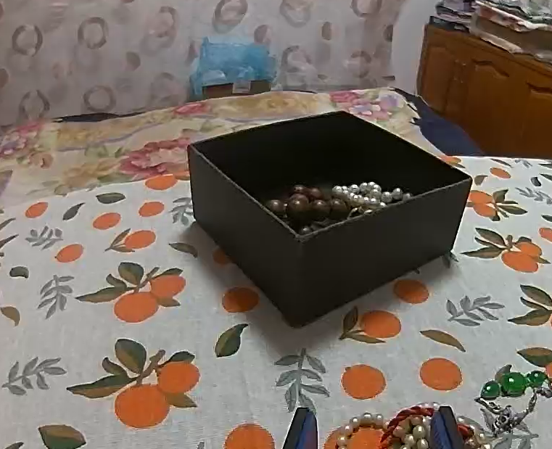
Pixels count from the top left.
farther from camera: point (x=23, y=174) or point (x=501, y=372)? Point (x=23, y=174)
Between point (x=167, y=403) and point (x=521, y=69), which is nearer the lens? Point (x=167, y=403)
How far does the camera sit from point (x=504, y=17)? 60.1 inches
